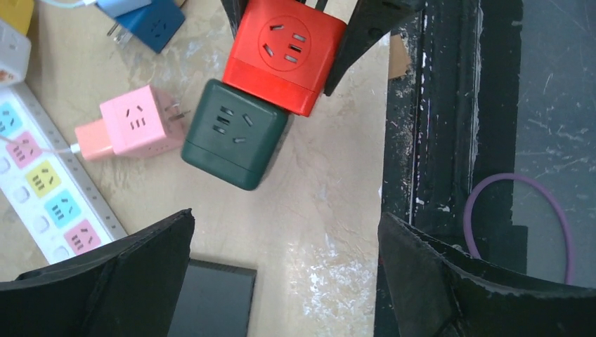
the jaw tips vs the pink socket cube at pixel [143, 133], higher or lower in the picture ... lower
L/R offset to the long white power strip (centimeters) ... 26.4 left
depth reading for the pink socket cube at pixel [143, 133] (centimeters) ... 31.0
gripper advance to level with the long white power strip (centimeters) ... 11.1
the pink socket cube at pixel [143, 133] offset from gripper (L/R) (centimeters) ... 15.6 left
